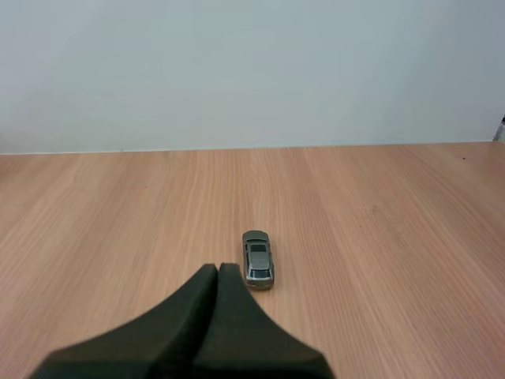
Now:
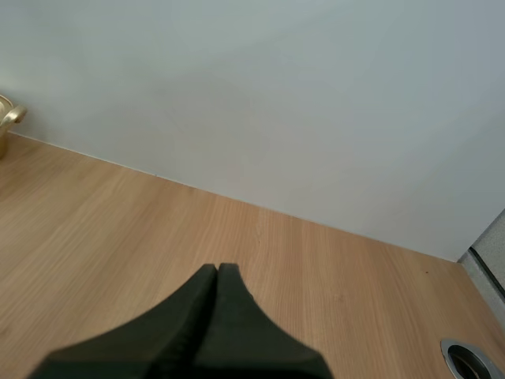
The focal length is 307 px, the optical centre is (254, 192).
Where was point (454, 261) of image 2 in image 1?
[490, 140]
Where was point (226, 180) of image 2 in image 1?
[200, 129]
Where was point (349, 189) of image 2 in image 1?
[344, 91]
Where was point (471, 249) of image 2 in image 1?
[503, 120]
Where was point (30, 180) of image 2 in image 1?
out of view
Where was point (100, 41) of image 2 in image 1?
out of view
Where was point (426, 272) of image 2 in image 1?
[462, 158]
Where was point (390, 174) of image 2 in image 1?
[386, 53]
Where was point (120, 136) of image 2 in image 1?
[64, 117]
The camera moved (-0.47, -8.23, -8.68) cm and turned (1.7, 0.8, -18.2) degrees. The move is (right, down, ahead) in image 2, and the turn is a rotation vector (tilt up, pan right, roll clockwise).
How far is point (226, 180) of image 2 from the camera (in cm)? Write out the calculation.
Same point in image 1: (200, 129)
Lens distortion: small
With the camera's turn undone = (200, 129) rotated by (-1.7, -0.8, 18.2) degrees = (217, 124)
Parallax in y = 124 - 180 = -56 px
Pixels from centre = 124 - 192 = -68 px
Depth = (focal length * move down - pixels from centre * move ahead) / parallax = (307 * (-8.23) - (-68) * (-8.68)) / (-56) = (-2526.61 - 590.24) / (-56) = -3116.85 / (-56) = 55.7 cm
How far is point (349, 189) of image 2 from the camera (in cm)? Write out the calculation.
Same point in image 1: (344, 91)
Lens distortion: small
With the camera's turn undone = (344, 91) rotated by (-1.7, -0.8, 18.2) degrees = (364, 133)
Parallax in y = 133 - 189 = -56 px
Pixels from centre = 133 - 192 = -59 px
Depth = (focal length * move down - pixels from centre * move ahead) / parallax = (307 * (-8.23) - (-59) * (-8.68)) / (-56) = (-2526.61 - 512.12) / (-56) = -3038.73 / (-56) = 54.3 cm
